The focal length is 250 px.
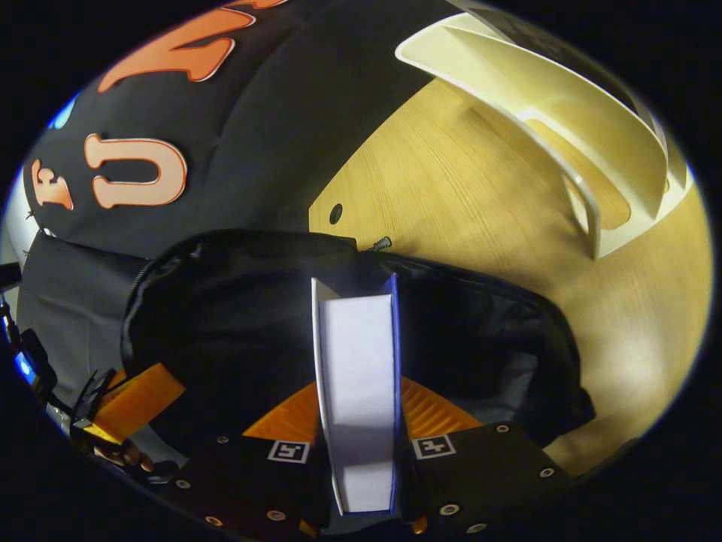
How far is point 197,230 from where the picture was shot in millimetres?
633

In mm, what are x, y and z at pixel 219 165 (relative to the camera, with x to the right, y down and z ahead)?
(-321, -277, 434)

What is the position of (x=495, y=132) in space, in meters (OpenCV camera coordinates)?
(0.188, -0.217, 0.240)

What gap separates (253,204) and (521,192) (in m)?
0.643

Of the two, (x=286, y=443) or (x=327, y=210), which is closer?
(x=286, y=443)

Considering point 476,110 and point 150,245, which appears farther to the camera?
point 150,245

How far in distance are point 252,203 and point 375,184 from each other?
37.4 centimetres

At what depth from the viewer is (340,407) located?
97 mm

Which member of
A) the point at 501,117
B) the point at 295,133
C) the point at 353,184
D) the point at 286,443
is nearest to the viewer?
the point at 286,443

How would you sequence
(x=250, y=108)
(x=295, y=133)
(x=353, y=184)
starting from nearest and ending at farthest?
1. (x=250, y=108)
2. (x=295, y=133)
3. (x=353, y=184)

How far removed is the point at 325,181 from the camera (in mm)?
617

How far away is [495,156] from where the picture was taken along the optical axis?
0.799ft

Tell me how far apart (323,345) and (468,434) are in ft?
0.258

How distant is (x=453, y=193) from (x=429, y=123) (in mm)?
184

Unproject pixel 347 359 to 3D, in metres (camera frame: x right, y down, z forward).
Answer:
(-0.006, 0.047, 0.105)

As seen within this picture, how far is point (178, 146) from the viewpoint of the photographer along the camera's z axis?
1.068ft

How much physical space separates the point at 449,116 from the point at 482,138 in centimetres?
10.0

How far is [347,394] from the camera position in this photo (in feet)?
0.327

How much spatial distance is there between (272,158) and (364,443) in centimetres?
58.7

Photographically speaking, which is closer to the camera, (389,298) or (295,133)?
(389,298)

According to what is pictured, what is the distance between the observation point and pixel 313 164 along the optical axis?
1.776ft

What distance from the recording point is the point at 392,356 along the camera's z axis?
10.4cm

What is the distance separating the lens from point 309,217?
0.709m
